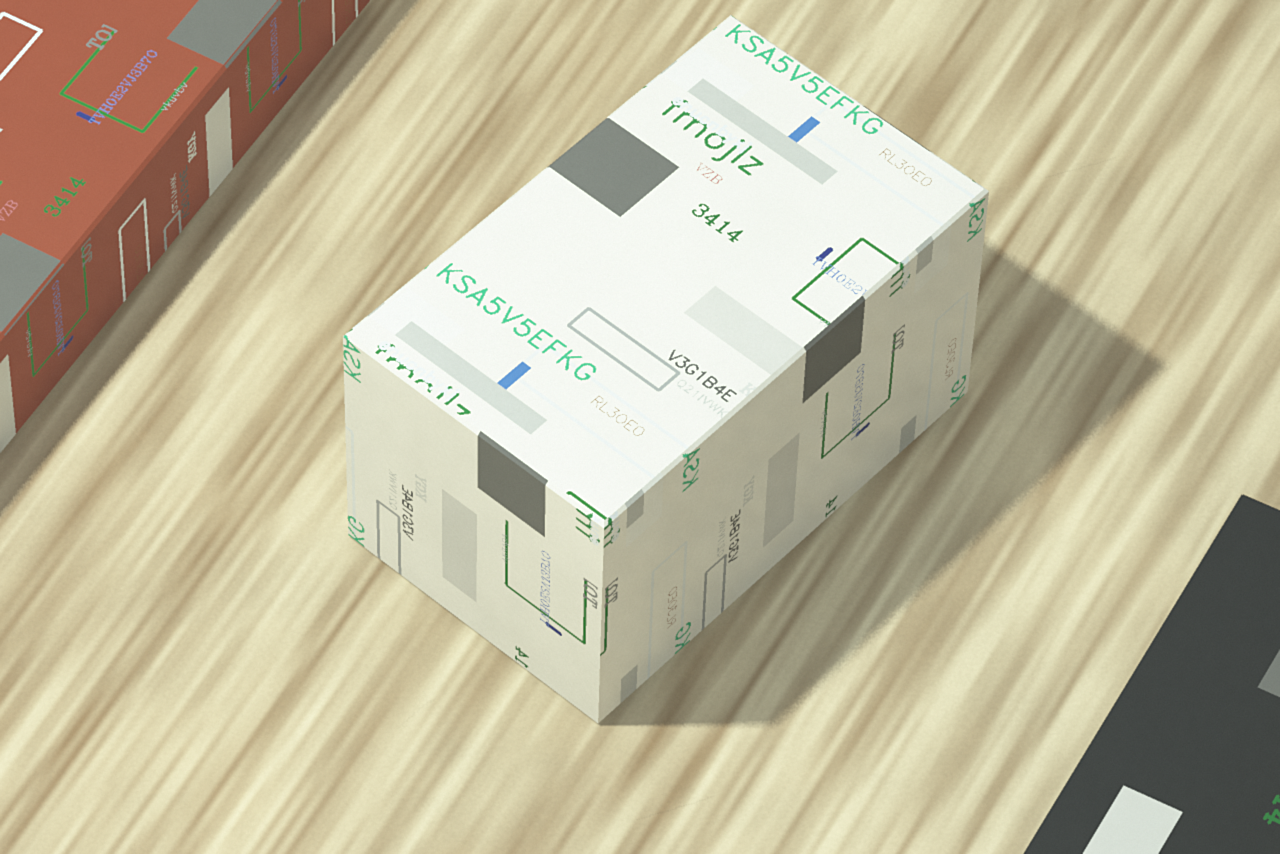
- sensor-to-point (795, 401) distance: 1.2 metres
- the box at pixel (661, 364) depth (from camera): 1.2 metres
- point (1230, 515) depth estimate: 1.2 metres
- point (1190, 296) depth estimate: 1.3 metres
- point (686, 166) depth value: 1.2 metres
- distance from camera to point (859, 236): 1.2 metres
